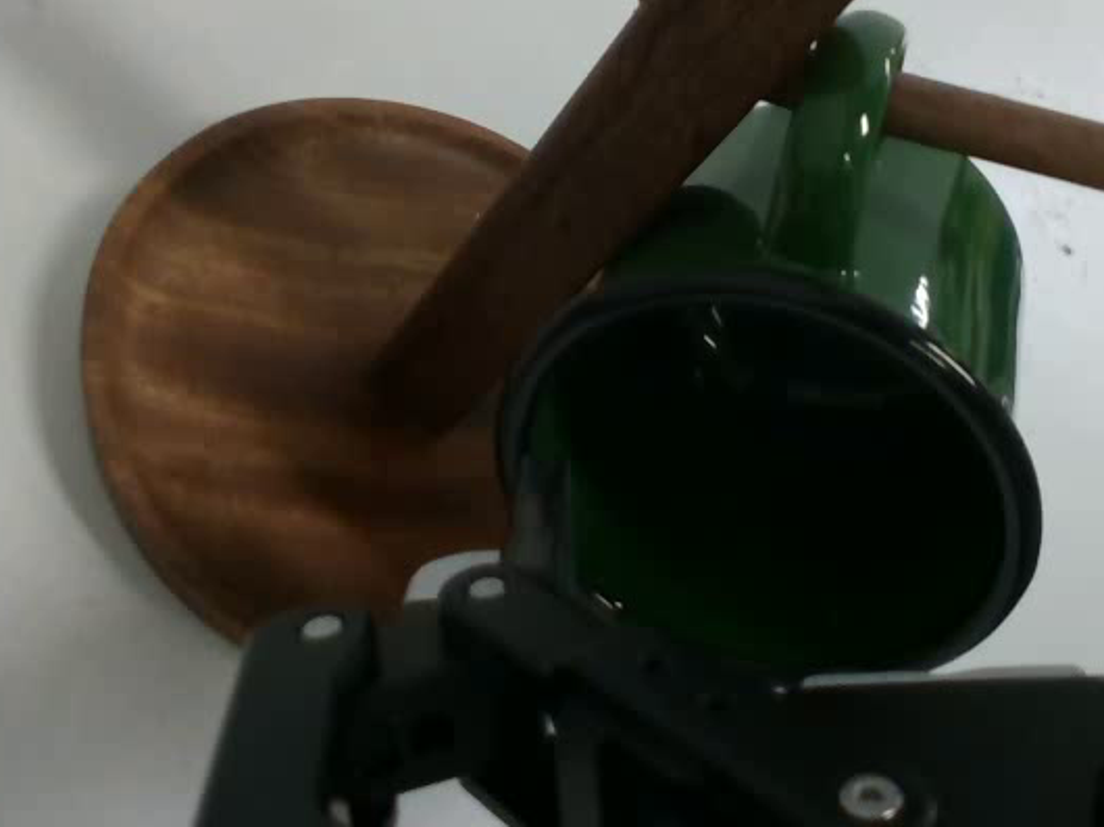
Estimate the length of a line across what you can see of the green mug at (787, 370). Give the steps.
Real size ≈ 8.6 cm
Opposite edges: (644, 235), (1022, 590)
Apparent size = √((1022 - 644)² + (590 - 235)²) = 519 px
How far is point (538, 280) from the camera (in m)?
0.238
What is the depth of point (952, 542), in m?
0.226
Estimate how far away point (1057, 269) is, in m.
0.470
